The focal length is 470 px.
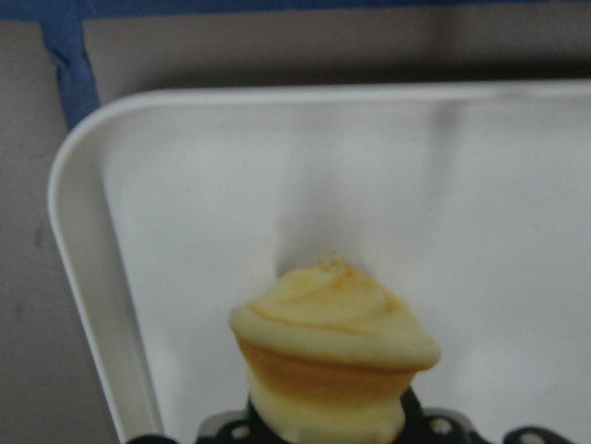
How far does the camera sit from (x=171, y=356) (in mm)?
161

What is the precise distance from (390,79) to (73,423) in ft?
0.562

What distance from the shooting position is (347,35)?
114mm

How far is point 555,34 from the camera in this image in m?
0.114

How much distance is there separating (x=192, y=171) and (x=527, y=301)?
0.112m

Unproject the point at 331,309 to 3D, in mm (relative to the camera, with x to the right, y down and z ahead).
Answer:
(9, 21, 114)

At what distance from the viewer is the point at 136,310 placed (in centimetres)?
15.1

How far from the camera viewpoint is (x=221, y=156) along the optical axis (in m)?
0.126

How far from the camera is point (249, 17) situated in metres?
0.112

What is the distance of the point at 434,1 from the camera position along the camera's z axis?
0.363 ft

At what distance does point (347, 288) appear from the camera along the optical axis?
0.119m

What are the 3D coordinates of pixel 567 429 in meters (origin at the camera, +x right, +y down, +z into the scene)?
(0.103, 0.079, 0.177)

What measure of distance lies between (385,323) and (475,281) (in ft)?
0.155

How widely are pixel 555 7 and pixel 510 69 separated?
0.016 metres

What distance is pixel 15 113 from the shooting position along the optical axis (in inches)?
4.82

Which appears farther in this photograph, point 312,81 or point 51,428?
point 51,428

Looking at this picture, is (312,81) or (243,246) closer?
(312,81)

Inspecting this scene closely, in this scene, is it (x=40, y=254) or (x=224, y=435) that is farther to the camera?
(x=40, y=254)

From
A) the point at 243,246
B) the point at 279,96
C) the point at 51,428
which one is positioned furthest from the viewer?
the point at 51,428

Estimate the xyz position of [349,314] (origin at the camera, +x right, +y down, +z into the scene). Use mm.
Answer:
(13, 22, 113)

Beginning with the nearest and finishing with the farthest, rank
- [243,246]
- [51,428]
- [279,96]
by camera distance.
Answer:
[279,96], [243,246], [51,428]

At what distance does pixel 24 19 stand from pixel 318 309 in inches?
3.91
